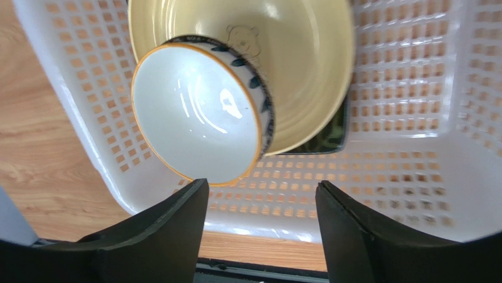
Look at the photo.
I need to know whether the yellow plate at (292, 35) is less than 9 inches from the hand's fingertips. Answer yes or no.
Yes
